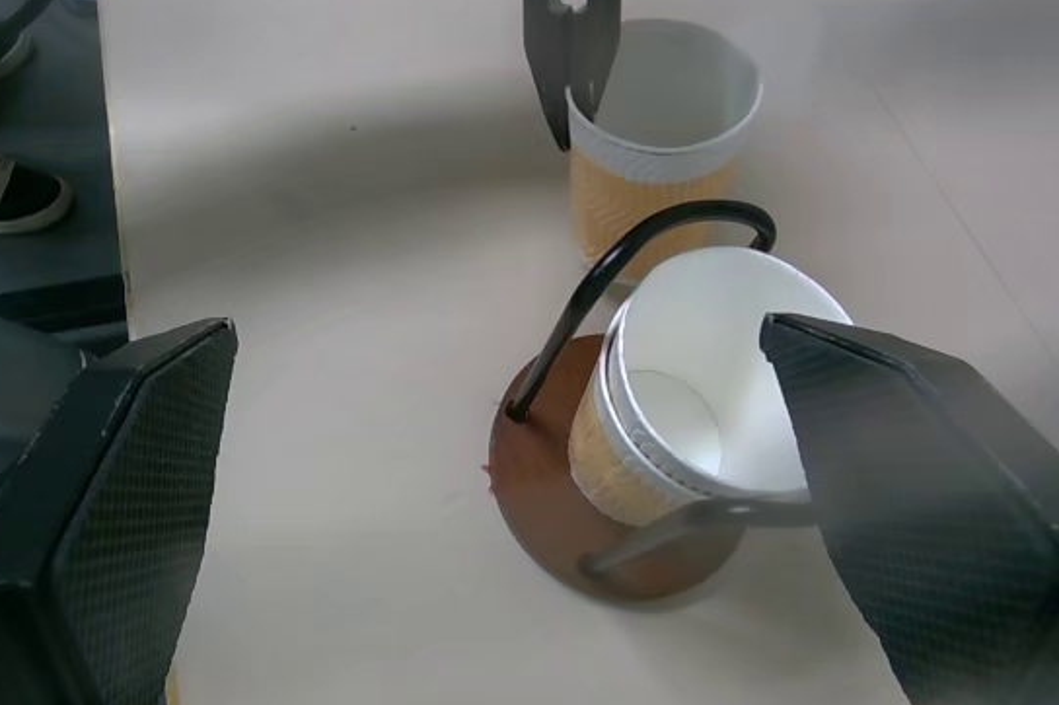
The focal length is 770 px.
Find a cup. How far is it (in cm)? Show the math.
Pixel: (660, 162)
Endpoints: (573, 142), (747, 137)
Size in pixels = sqrt((747 - 573)**2 + (142 - 137)**2) = 174 px
Actual size ~ 6.1 cm
Depth = focal length * actual size / size in pixels = 770 * 6.1 / 174 = 27.0 cm
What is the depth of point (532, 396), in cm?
29.0
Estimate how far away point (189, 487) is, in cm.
8.3
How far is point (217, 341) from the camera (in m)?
0.094
